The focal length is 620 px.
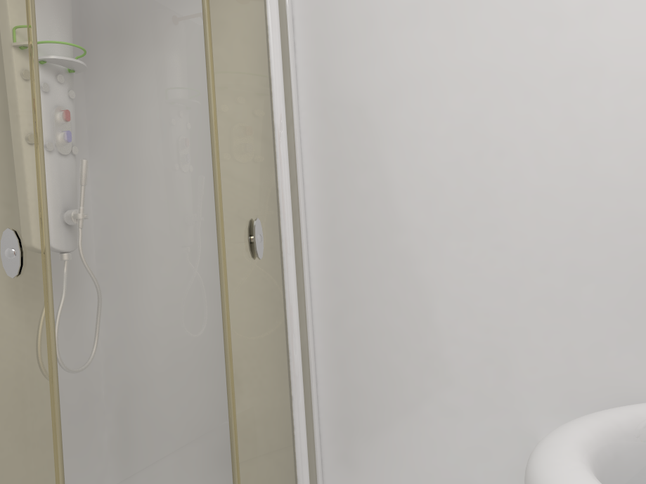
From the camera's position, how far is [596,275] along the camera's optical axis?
1713 mm

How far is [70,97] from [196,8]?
1.73 ft

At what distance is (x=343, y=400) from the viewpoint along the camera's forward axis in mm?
1992

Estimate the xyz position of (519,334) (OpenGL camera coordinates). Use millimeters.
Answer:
(565, -265, -1792)

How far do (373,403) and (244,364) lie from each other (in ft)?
1.79

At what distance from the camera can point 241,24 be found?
165cm

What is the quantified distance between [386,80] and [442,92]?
0.59 ft

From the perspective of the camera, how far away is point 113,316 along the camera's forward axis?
2300 millimetres

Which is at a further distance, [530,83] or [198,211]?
[198,211]

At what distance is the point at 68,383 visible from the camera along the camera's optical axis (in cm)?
217

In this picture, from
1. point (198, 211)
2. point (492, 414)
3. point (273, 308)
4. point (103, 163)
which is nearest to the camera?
point (273, 308)

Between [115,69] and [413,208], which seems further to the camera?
[115,69]

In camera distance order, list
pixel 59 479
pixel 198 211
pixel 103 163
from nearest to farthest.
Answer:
pixel 59 479 → pixel 198 211 → pixel 103 163

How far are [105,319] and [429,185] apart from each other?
1.29 metres

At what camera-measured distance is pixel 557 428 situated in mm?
1402

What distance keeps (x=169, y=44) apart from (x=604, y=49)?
4.61ft

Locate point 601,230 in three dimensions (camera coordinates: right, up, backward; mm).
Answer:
(765, 33, -1706)

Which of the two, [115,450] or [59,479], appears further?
[115,450]

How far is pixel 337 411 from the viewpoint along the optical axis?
6.56 feet

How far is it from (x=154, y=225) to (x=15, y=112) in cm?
88

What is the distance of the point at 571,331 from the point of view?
1.74m

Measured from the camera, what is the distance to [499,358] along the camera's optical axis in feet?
5.95

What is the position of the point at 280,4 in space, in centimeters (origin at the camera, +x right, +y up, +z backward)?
(-13, 72, -189)
